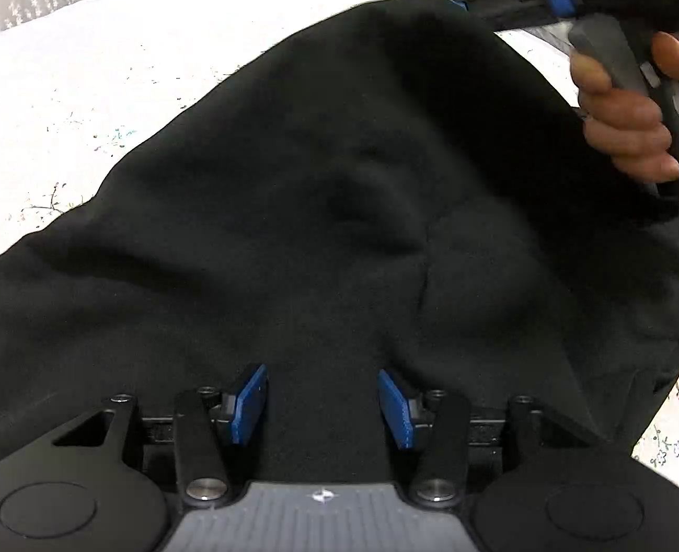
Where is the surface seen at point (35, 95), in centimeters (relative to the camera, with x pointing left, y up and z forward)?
(33.3, 20.4, 29.5)

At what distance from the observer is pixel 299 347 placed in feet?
0.464

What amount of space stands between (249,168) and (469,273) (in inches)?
4.08

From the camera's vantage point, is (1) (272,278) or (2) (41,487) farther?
(1) (272,278)

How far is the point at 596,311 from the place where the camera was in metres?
0.156

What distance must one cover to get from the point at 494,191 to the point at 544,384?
3.90 inches

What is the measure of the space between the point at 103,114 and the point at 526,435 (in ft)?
1.158

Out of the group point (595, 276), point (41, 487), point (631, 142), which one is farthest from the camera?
point (595, 276)

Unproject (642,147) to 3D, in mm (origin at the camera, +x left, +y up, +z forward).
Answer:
(-139, 59, 130)

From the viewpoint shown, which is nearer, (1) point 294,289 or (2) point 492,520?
(2) point 492,520

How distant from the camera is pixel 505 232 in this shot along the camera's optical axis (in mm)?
171

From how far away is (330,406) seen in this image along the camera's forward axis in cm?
12.8

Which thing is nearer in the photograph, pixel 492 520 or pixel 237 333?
pixel 492 520

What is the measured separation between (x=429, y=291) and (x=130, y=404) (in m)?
0.117

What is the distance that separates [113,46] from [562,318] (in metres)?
0.551

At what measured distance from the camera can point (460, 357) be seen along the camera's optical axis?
14.0 centimetres

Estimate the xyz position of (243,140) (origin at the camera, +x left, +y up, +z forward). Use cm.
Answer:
(4.1, 5.8, 15.6)

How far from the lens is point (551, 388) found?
0.430 ft

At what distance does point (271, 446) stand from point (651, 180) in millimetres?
202

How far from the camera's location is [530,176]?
0.185m

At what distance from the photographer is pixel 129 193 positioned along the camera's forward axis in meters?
0.151

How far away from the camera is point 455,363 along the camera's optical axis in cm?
13.9

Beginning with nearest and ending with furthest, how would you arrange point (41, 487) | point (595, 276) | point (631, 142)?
point (41, 487) → point (631, 142) → point (595, 276)
